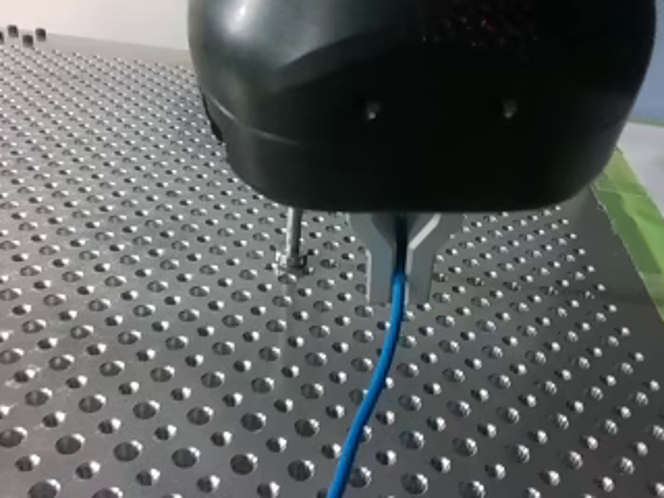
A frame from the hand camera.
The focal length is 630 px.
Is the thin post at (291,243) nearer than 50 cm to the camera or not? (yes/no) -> yes
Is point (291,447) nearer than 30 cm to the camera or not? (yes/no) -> yes
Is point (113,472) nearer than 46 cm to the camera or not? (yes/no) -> yes
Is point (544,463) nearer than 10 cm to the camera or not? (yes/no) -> no
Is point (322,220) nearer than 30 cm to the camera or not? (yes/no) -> no
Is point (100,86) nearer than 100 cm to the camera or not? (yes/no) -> yes
